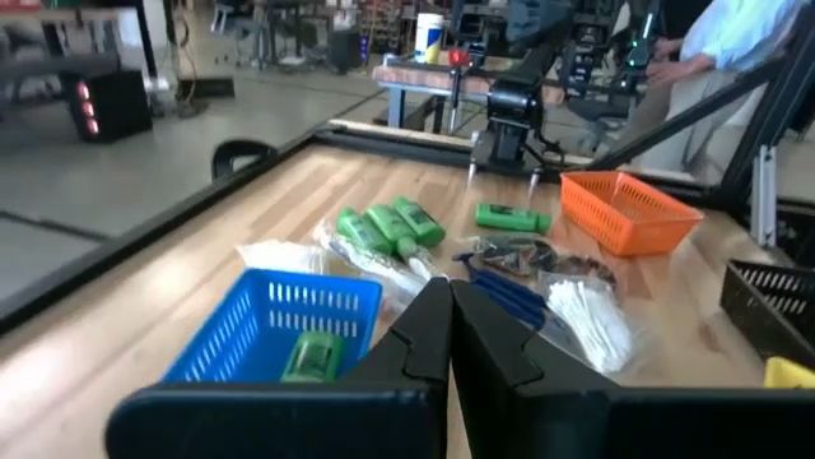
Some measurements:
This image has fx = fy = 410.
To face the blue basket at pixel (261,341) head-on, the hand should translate 13cm left and 14cm down.
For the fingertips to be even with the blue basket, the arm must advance 19cm.
